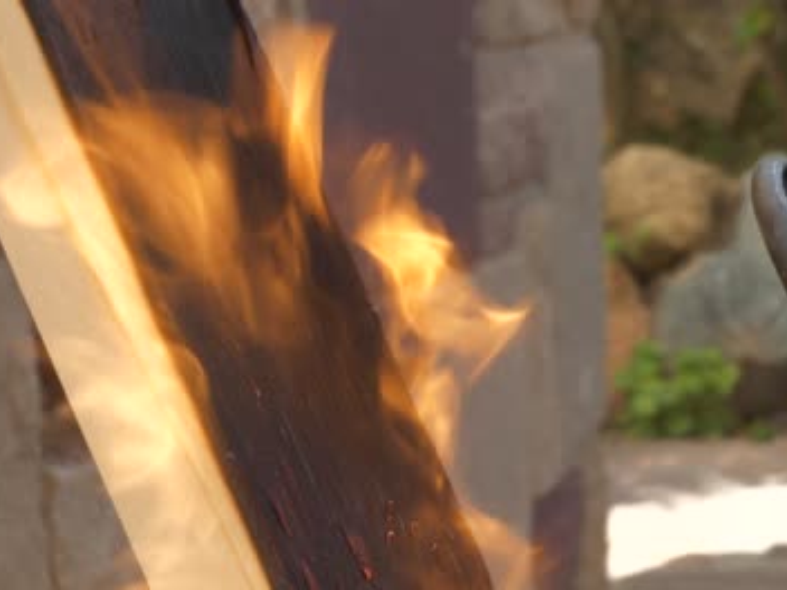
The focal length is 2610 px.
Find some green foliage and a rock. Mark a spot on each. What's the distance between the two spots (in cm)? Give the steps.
Green foliage: pixel (678, 394), depth ≈ 422.2 cm
Rock: pixel (741, 320), depth ≈ 433.8 cm
Difference in the image plane ≈ 16.6 cm
Depth difference = 433.8 - 422.2 = 11.6 cm
Distance = √(difference in the image plane² + depth difference²) = √(16.6² + 11.6²) = 20.3 cm
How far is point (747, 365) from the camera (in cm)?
429.3
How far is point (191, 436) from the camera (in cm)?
179.8
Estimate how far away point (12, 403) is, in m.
2.123
